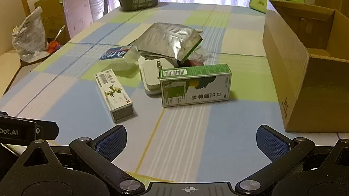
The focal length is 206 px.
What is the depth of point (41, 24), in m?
1.052
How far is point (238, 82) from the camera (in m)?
0.402
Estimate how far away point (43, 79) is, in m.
0.415
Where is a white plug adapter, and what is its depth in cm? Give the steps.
Location: (150, 77)
Endpoints: (153, 95), (156, 59)
Size in pixels = √((156 − 153)² + (95 − 59)²) = 36 px
Actual size ≈ 6.8 cm
Depth = focal length × actual size / size in pixels = 206 × 6.8 / 36 = 38.9 cm
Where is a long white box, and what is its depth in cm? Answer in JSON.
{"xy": [114, 96], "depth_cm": 32.4}
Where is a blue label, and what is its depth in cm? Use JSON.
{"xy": [118, 56], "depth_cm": 40.5}
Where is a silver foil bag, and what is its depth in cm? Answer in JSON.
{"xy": [172, 40], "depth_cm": 39.0}
